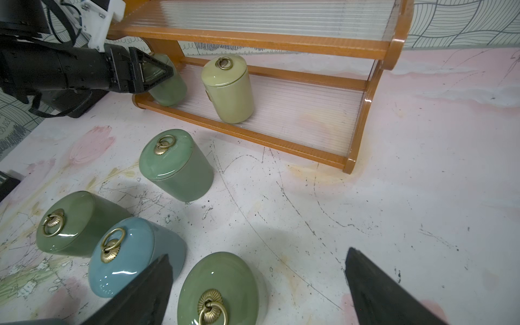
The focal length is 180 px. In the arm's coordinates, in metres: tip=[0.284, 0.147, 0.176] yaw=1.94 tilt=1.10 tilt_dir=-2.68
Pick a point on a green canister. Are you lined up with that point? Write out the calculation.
Green canister: pixel (226, 81)
Going straight down, the gripper lands at: (279, 285)
Offset right in the picture ≈ -0.060 m
Offset up in the picture ≈ 0.243 m
Picture right, in the arm's axes = (cos(yaw), sin(yaw)) = (cos(1.94), sin(1.94)) = (-0.361, 0.933)
Picture up, in the arm's axes = (-sin(yaw), cos(yaw)) = (-0.933, -0.361)
Move = offset right × picture right + offset up × picture up = -0.060 × (-0.361, 0.933) + 0.243 × (-0.933, -0.361) = (-0.205, -0.144) m
Goal = tip + move = (0.284, 0.147) + (-0.205, -0.144) = (0.079, 0.003) m
Distance to move = √((-0.205)² + (-0.144)²) = 0.251 m
Lined up (within 0.02 m)? 0.251 ≥ 0.02, so no
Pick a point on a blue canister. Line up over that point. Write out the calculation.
Blue canister: pixel (136, 240)
Going straight down, the gripper lands at: (279, 285)
Offset right in the picture ≈ -0.146 m
Offset up in the picture ≈ 0.032 m
Picture right, in the arm's axes = (cos(yaw), sin(yaw)) = (cos(1.94), sin(1.94)) = (-0.361, 0.933)
Picture up, in the arm's axes = (-sin(yaw), cos(yaw)) = (-0.933, -0.361)
Move = offset right × picture right + offset up × picture up = -0.146 × (-0.361, 0.933) + 0.032 × (-0.933, -0.361) = (0.023, -0.148) m
Goal = tip + move = (0.284, 0.147) + (0.023, -0.148) = (0.307, -0.001) m
Distance to move = √(0.023² + (-0.148)²) = 0.150 m
Lined up before moving (within 0.02 m)? 0.150 ≥ 0.02, so no
